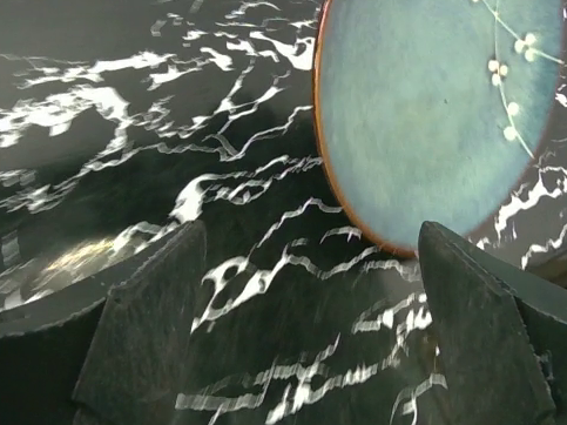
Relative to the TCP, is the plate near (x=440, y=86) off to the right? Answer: Yes.
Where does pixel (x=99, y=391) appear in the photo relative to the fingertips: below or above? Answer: Below.
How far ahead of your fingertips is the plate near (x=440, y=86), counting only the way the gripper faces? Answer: Roughly 111 millimetres.
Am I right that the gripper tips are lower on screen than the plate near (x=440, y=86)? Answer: Yes.
